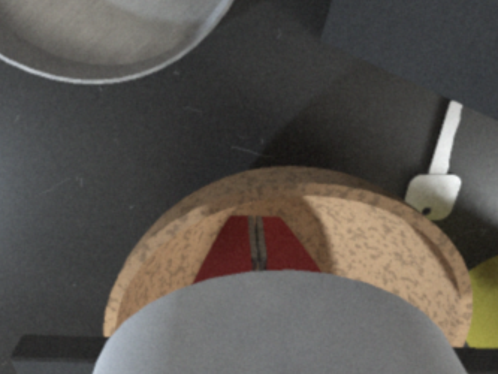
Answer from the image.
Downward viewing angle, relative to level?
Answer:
63 degrees
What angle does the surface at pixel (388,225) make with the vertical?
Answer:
28 degrees
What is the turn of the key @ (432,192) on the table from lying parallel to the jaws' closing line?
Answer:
90 degrees
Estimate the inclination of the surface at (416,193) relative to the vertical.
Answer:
89 degrees
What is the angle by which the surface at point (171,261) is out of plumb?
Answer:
37 degrees
